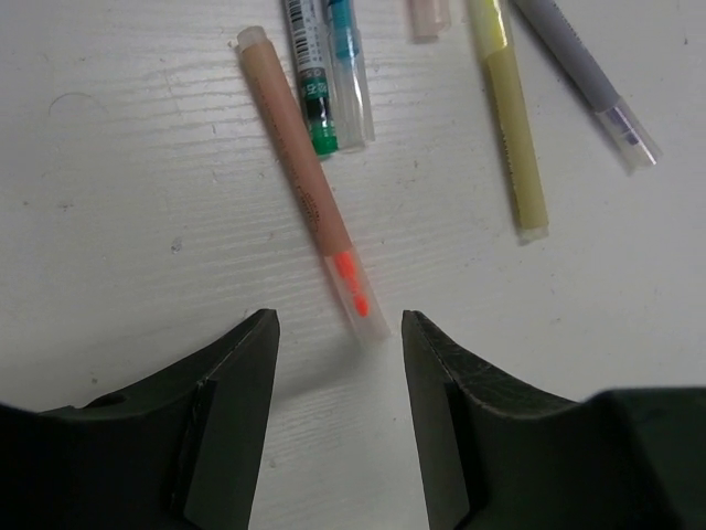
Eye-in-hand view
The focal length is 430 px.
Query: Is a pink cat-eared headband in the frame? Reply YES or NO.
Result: NO
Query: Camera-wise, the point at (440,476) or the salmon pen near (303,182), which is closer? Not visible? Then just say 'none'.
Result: The point at (440,476)
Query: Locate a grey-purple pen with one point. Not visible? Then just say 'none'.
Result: (580,72)
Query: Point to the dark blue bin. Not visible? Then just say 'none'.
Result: none
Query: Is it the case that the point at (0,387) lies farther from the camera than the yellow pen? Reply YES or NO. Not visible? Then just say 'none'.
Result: NO
